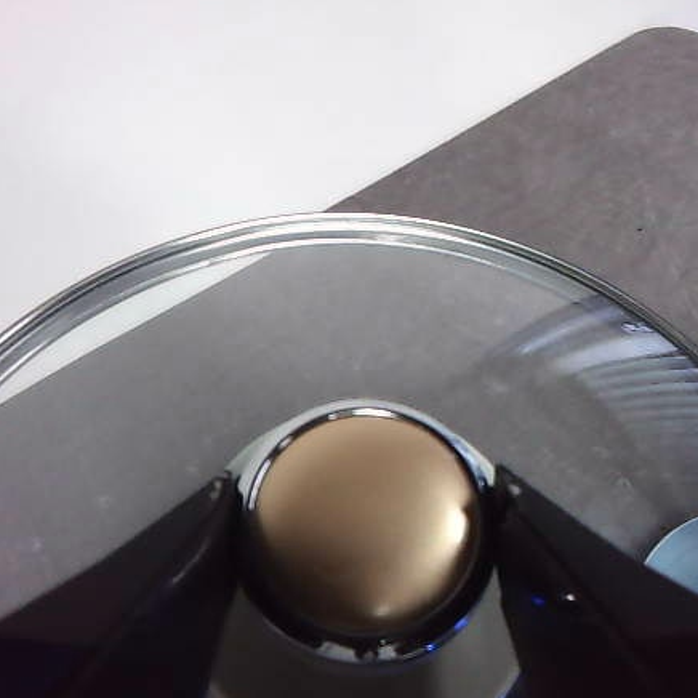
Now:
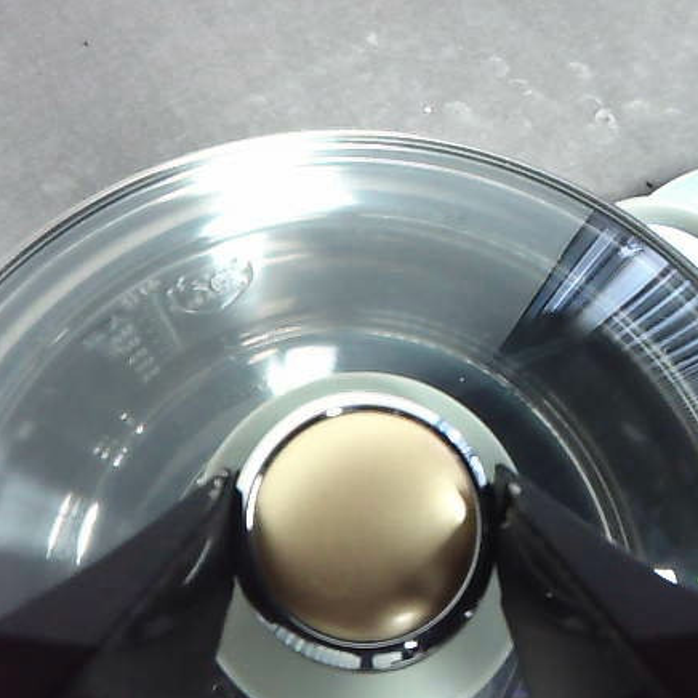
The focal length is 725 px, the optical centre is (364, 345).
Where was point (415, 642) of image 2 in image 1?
moved
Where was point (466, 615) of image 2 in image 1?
moved
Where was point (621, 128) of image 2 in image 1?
[639, 487]
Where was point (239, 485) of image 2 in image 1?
on the gripper
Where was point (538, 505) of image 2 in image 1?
on the gripper
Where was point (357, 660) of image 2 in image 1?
moved
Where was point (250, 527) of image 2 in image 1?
moved
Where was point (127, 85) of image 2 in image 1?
hidden
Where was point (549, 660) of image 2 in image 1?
on the gripper
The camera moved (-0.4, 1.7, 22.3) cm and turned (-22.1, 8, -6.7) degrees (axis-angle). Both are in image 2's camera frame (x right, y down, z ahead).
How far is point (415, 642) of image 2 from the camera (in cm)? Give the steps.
In image 1: it moved, so can't triangulate
Estimated depth ≈ 11.7 cm
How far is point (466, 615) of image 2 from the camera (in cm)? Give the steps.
In image 1: it moved, so can't triangulate
Estimated depth ≈ 12.0 cm
